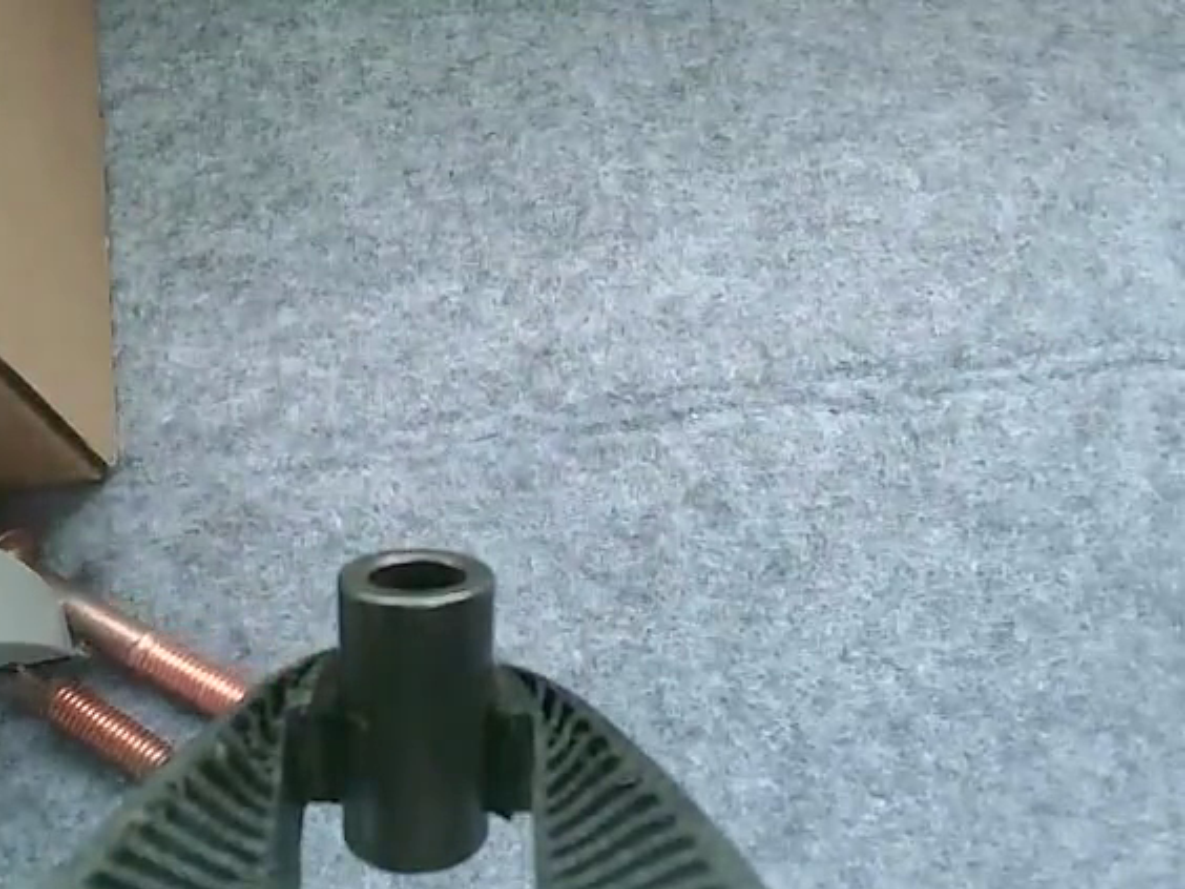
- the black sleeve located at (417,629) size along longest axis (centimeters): 4
